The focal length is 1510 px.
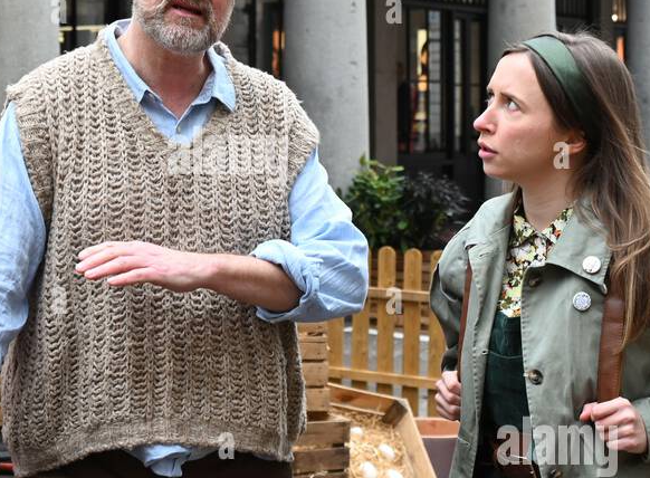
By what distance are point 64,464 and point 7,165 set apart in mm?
533

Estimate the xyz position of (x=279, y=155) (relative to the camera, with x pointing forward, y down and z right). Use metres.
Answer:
(2.80, -0.15, -0.08)

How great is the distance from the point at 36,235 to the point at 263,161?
0.44 metres

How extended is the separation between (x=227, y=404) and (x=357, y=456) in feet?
11.4

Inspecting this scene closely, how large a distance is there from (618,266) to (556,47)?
45cm

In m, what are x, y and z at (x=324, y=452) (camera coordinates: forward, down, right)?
(5.37, 0.76, 0.00)

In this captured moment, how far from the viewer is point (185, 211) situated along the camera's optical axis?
8.78 ft

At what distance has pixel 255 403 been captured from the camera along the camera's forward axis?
2.72 metres

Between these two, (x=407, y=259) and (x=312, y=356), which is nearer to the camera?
(x=312, y=356)

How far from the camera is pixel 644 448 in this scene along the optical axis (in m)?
2.73

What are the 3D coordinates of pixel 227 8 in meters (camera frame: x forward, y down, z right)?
(2.77, -0.42, -0.18)

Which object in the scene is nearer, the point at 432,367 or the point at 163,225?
the point at 163,225

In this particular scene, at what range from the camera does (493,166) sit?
2958 mm

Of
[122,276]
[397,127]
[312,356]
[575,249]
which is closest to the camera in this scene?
[122,276]

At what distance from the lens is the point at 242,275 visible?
251 cm

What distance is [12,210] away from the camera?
8.54 feet

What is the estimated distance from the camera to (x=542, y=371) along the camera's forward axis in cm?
280

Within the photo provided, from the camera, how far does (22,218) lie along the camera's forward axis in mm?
2610

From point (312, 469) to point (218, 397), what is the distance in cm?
276

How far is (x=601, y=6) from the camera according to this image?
2541 cm

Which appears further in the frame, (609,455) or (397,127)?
(397,127)

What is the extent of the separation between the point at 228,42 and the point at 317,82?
5.23m

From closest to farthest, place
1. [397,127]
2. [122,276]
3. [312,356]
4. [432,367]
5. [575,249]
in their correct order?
[122,276] < [575,249] < [312,356] < [432,367] < [397,127]
